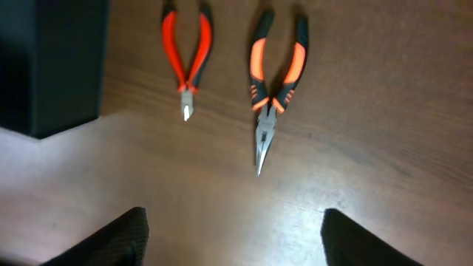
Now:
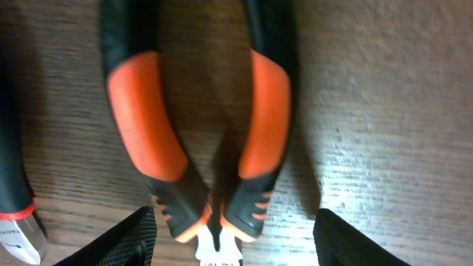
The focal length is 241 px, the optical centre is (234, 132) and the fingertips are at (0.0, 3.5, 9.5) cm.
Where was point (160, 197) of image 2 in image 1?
[256, 85]
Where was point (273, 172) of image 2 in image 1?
[296, 81]
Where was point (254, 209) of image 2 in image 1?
[286, 96]
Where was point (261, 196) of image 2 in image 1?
[289, 91]
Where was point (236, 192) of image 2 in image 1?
[280, 91]
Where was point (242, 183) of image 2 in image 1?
[284, 87]
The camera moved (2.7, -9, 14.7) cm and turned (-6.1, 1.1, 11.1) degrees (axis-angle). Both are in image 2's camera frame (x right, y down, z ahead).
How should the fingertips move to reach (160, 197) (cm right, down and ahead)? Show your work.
Match in image 1: (256, 85)
Lens distortion: small
With the camera's turn undone = (256, 85) rotated by (6.1, -1.1, -11.1) degrees = (240, 55)
Disparity in y = 55 - 197 = -142 px
Pixels from centre = 55 - 132 = -77 px
Depth = (focal length · move down - pixels from centre · move ahead) / disparity = (241 · (-9) - (-77) · 14.7) / (-142) = (-2169 - (-1131.9)) / (-142) = -1037.1 / (-142) = 7.3 cm
Right of the camera = (x - centre x) · depth / focal length = (160 - 234) · 7.3 / 241 = -2.2 cm
Down from the camera = (y - centre y) · depth / focal length = (197 - 132) · 7.3 / 241 = 2.0 cm
From the fingertips = (right, down, depth) - fingertips = (-2.2, 2.0, 7.3) - (0.0, 3.5, 9.5) = (-2.2, -1.5, -2.2) cm
Between the fingers? no
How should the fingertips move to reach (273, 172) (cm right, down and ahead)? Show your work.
Match in image 1: (296, 81)
Lens distortion: small
With the camera's turn undone = (296, 81) rotated by (6.1, -1.1, -11.1) degrees = (279, 43)
Disparity in y = 43 - 172 = -129 px
Pixels from centre = 43 - 132 = -89 px
Depth = (focal length · move down - pixels from centre · move ahead) / disparity = (241 · (-9) - (-89) · 14.7) / (-129) = (-2169 - (-1308.3)) / (-129) = -860.7 / (-129) = 6.7 cm
Right of the camera = (x - centre x) · depth / focal length = (273 - 234) · 6.7 / 241 = 1.1 cm
Down from the camera = (y - centre y) · depth / focal length = (172 - 132) · 6.7 / 241 = 1.1 cm
From the fingertips = (right, down, depth) - fingertips = (1.1, 1.1, 6.7) - (0.0, 3.5, 9.5) = (1.1, -2.4, -2.8) cm
Between the fingers? no
